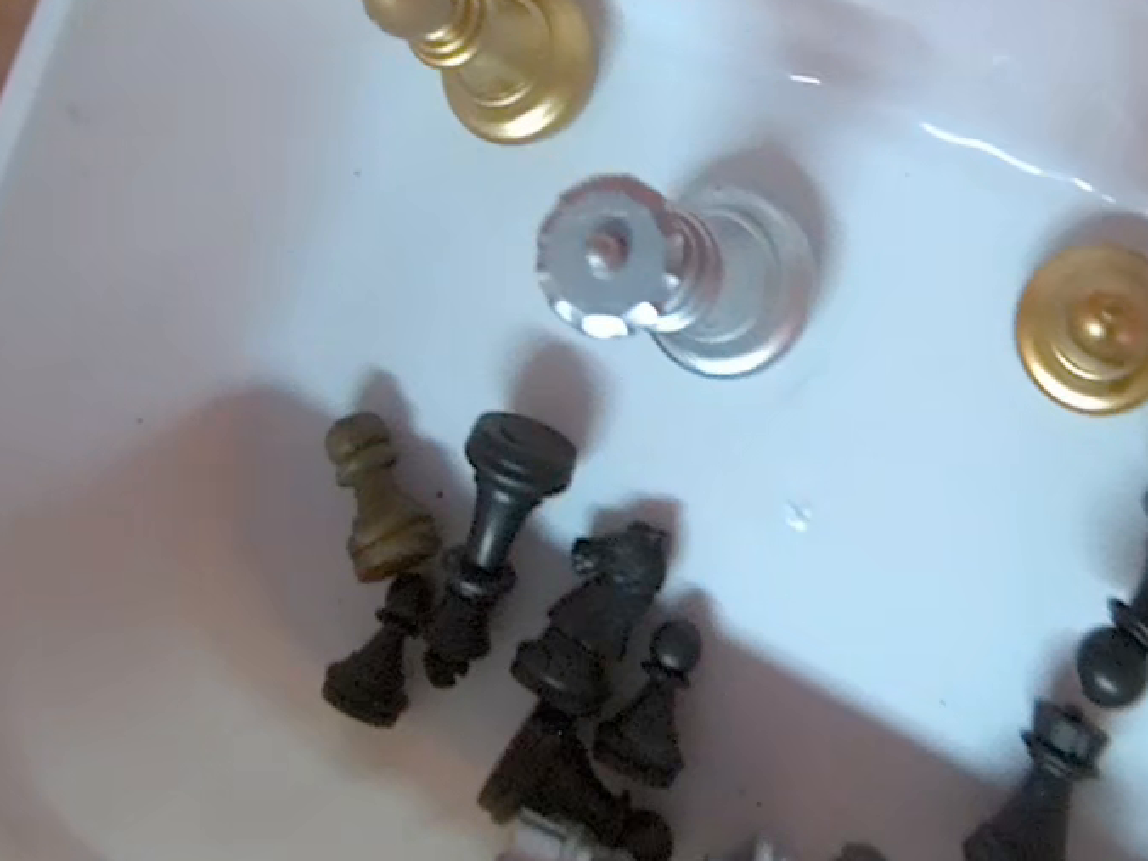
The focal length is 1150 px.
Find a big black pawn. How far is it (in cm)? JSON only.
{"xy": [522, 452], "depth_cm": 19.8}
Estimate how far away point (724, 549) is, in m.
0.202
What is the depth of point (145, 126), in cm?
19.0
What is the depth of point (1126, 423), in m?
0.185
